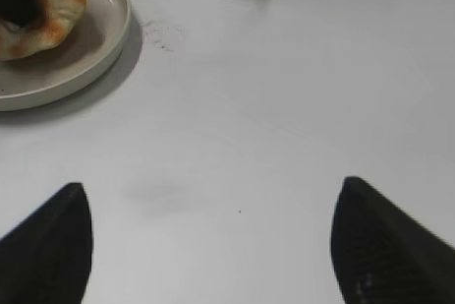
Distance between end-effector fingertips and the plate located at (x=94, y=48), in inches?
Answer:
Around 14.4 inches, I'd say.
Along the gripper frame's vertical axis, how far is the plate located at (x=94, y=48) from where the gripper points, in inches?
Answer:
You'd move 2.2 inches down.
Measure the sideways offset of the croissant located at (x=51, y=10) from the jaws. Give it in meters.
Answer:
For the croissant located at (x=51, y=10): 0.139 meters left.
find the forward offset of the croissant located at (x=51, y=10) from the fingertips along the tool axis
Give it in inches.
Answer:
Estimated 13.3 inches.
